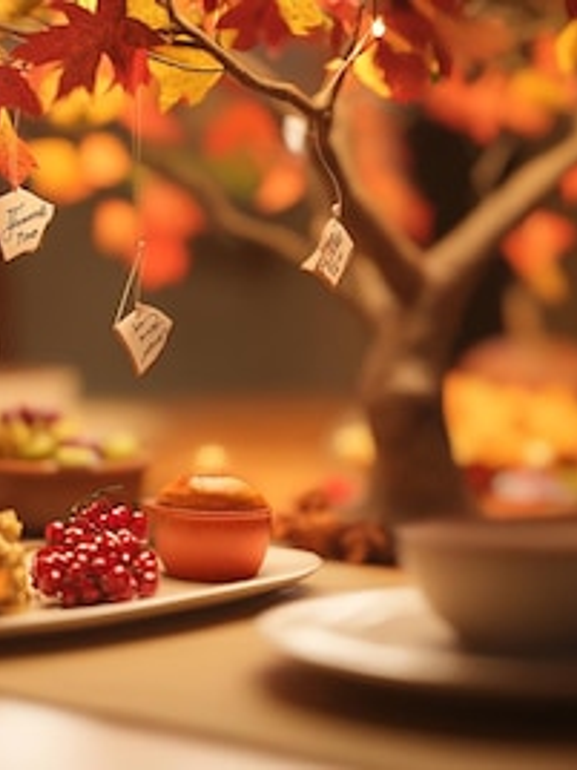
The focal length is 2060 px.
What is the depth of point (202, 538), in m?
1.23
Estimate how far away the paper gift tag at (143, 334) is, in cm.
124.3
